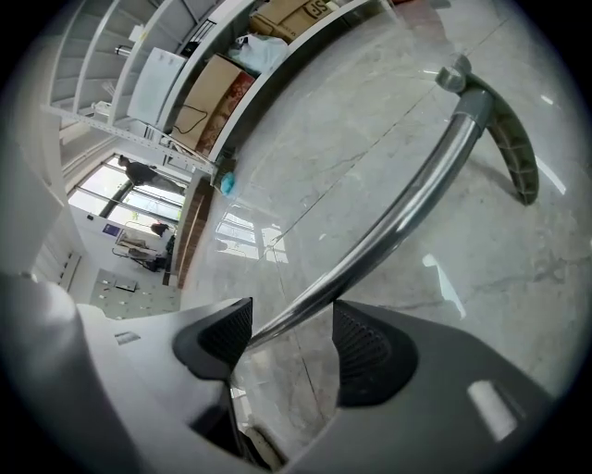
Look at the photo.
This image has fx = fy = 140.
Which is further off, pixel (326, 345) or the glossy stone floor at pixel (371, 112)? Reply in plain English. It's the glossy stone floor at pixel (371, 112).
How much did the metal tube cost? I can't tell the metal tube's price from a photo.
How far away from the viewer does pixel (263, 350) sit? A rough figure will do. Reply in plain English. It's about 20 cm away.
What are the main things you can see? Gripper fingers, a metal tube, shelves, boxes, a plastic bag, windows and a shiny floor.
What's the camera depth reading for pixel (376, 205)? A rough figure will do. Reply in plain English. Roughly 14 cm from the viewpoint.
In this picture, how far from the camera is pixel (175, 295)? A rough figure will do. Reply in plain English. I'd say 219 cm.
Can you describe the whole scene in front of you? I'm looking through a round, wide-angle view at a shiny, pale floor, with a curved-looking metal tube between my two dark-padded gripper fingers. The tube has a grey fitting and a dark curved piece at its far end. Shelves holding boxes and a plastic bag are at the upper left, with bright windows further back.
